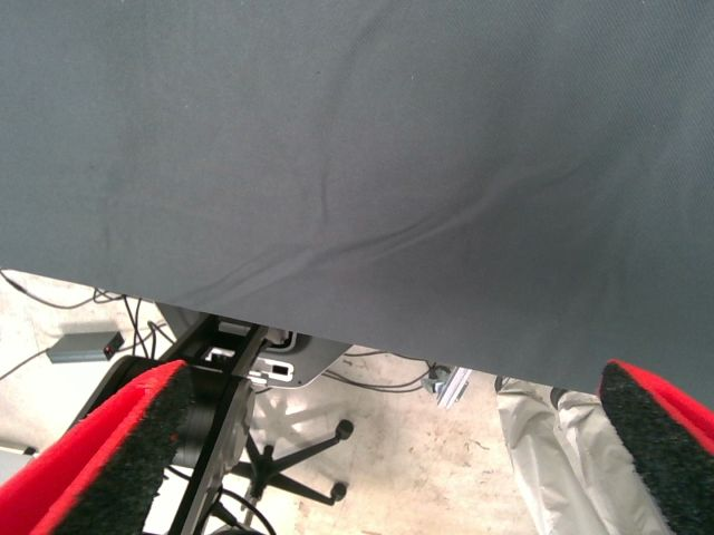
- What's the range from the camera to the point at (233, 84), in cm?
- Depth: 19.9 cm.
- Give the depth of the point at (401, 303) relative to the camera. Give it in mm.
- That's 255 mm.
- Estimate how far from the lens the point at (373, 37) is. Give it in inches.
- It's about 7.3 in away.
